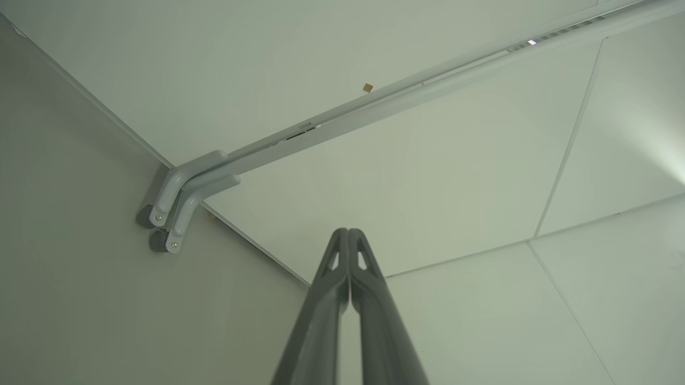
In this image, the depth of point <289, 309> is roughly one thousand seventy-three millimetres.
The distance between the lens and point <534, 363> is eight hundred eight millimetres.
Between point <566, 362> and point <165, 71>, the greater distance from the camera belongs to point <566, 362>.
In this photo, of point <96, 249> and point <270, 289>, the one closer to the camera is point <96, 249>.
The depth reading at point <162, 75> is six hundred three millimetres.
